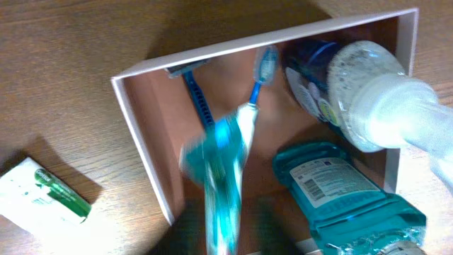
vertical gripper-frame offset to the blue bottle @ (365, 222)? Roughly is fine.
7 centimeters down
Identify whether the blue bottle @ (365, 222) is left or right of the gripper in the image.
right
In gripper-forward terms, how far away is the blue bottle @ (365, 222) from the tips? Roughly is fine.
5 centimeters
